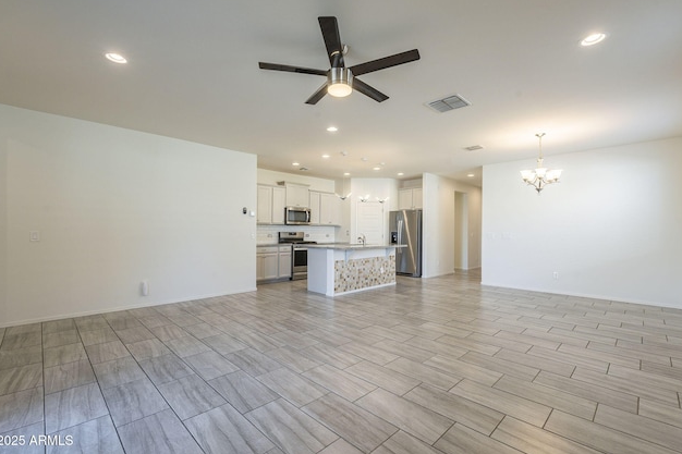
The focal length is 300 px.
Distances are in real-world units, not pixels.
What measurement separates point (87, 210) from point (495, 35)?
534cm

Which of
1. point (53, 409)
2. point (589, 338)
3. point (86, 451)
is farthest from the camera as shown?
point (589, 338)

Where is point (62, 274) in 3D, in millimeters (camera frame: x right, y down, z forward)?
(-3785, 654, 4068)

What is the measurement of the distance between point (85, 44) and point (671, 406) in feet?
17.3

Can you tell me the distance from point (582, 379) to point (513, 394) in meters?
0.77

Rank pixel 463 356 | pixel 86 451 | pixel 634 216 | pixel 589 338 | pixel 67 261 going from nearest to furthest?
pixel 86 451 < pixel 463 356 < pixel 589 338 < pixel 67 261 < pixel 634 216

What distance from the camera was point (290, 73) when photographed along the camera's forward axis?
2873 mm

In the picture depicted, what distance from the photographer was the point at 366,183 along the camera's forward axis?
347 inches

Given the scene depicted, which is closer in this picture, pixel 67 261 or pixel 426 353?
pixel 426 353

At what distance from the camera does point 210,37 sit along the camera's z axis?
2.38 metres

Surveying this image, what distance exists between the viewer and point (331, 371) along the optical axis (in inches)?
102

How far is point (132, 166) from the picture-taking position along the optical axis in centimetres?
462

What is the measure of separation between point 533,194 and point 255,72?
591 cm

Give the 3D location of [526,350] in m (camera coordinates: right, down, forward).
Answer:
(1.94, 1.28, 3.07)

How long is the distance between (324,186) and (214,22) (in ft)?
21.9

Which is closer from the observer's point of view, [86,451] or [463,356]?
[86,451]

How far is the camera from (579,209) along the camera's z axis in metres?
5.61

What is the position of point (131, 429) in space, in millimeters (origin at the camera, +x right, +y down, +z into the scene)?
(-1288, 1246, 1827)

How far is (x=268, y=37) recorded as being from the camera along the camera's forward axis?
2380 millimetres

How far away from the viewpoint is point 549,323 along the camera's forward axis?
395 centimetres

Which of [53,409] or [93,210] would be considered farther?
[93,210]

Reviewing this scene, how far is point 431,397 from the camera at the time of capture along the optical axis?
217cm

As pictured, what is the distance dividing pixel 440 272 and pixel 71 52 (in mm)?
8324
